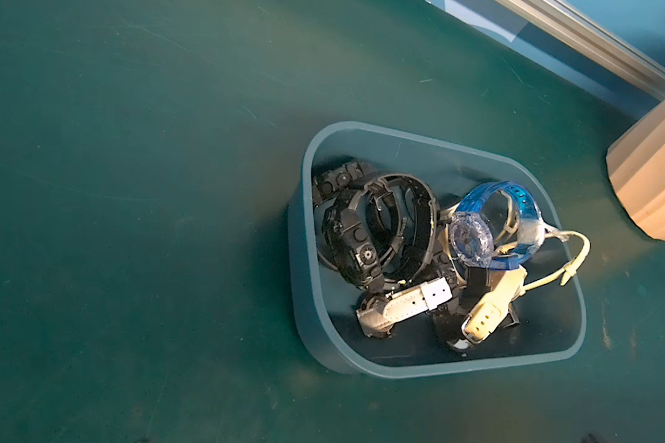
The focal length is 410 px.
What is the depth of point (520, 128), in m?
0.501
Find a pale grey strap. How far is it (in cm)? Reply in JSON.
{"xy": [406, 304], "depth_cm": 26.7}
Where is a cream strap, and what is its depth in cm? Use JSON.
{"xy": [489, 316], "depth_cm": 30.4}
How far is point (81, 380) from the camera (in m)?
0.209
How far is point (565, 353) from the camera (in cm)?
30.7
